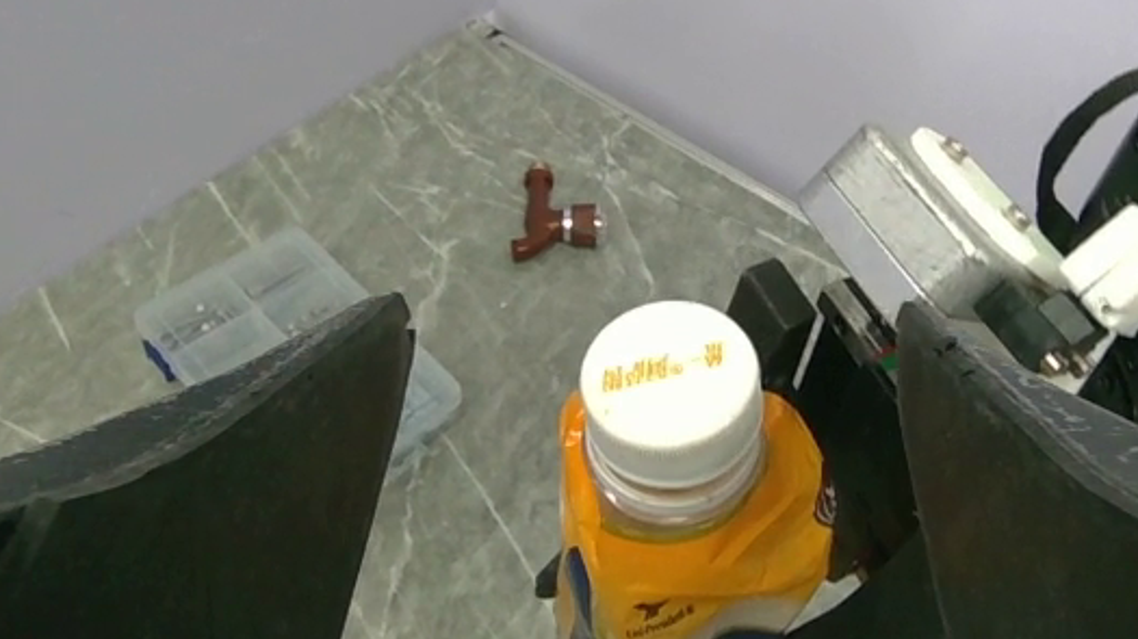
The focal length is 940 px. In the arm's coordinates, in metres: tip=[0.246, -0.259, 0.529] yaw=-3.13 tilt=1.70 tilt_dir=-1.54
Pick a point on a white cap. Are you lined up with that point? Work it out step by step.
White cap: at (668, 380)
Going straight down, the gripper lands at: (642, 349)
Error right in the picture ≈ 0.005 m
Error up in the picture ≈ -0.006 m
Picture right, in the arm's axes = (cos(yaw), sin(yaw)) = (cos(-3.13), sin(-3.13)) = (-1.000, -0.012)
Picture up, in the arm's axes = (-sin(yaw), cos(yaw)) = (0.012, -1.000)
Move = error right × picture right + error up × picture up = 0.005 × (-1.000, -0.012) + (-0.006) × (0.012, -1.000) = (-0.005, 0.006) m
Goal = tip + move = (0.246, -0.259) + (-0.005, 0.006) = (0.241, -0.253) m
Length of the move = √((-0.005)² + 0.006²) = 0.008 m
Lined up (within 0.02 m)? 0.008 < 0.02, so yes
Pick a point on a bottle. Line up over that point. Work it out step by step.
Bottle: at (694, 510)
Going straight down, the gripper lands at: (642, 349)
Error right in the picture ≈ 0.014 m
Error up in the picture ≈ -0.017 m
Picture right, in the arm's axes = (cos(yaw), sin(yaw)) = (cos(-3.13), sin(-3.13)) = (-1.000, -0.012)
Picture up, in the arm's axes = (-sin(yaw), cos(yaw)) = (0.012, -1.000)
Move = error right × picture right + error up × picture up = 0.014 × (-1.000, -0.012) + (-0.017) × (0.012, -1.000) = (-0.014, 0.017) m
Goal = tip + move = (0.246, -0.259) + (-0.014, 0.017) = (0.232, -0.242) m
Length of the move = √((-0.014)² + 0.017²) = 0.022 m
Lined up before the move (within 0.02 m)? 0.022 ≥ 0.02, so no
